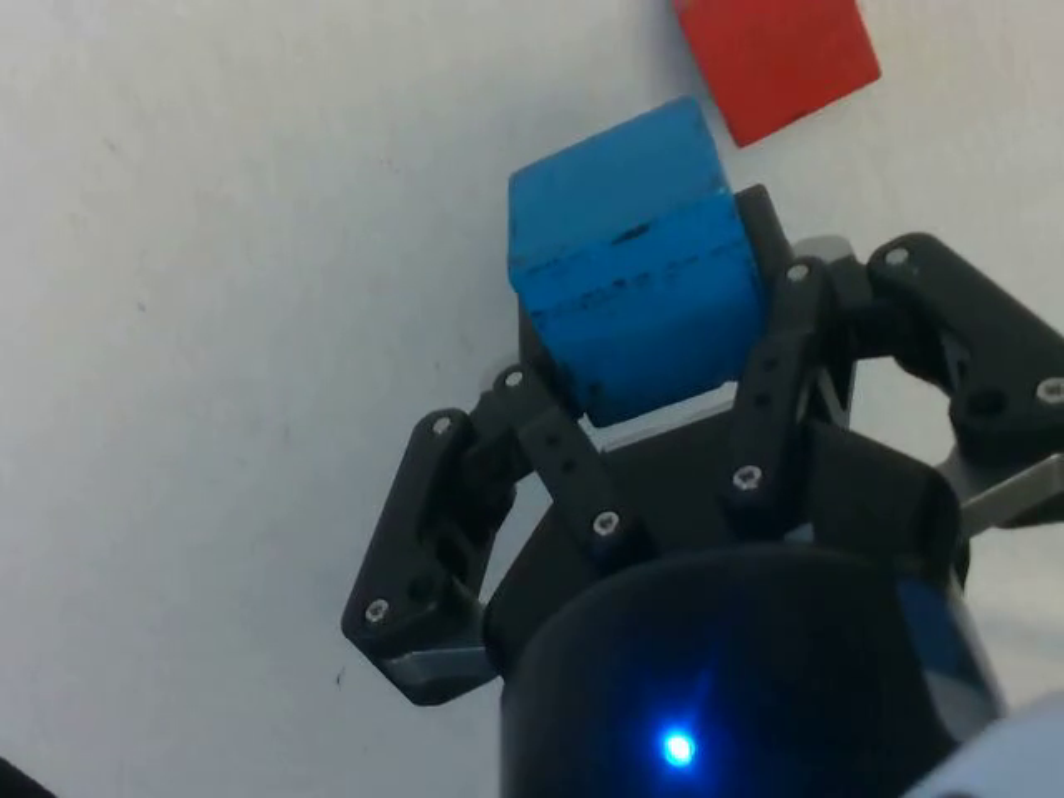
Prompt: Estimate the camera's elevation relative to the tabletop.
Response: 36.5cm

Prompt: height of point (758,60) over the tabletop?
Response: 4.7cm

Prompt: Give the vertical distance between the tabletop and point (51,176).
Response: 0.0cm

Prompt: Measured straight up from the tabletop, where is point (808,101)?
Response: 4.7cm

